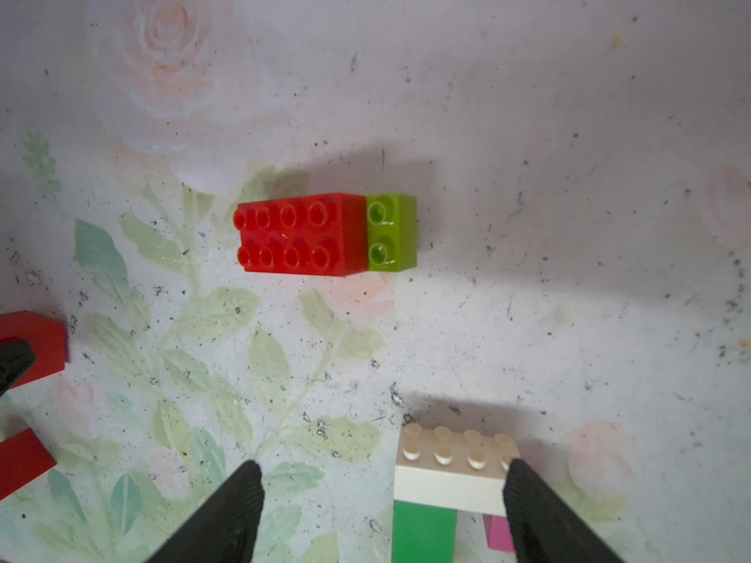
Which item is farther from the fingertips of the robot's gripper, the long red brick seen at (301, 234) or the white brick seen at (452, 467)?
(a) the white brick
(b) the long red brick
(b) the long red brick

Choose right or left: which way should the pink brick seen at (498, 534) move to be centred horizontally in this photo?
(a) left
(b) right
(a) left

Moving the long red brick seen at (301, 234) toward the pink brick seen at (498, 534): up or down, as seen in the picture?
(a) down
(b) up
(a) down

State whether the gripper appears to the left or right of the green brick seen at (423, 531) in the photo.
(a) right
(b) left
(b) left

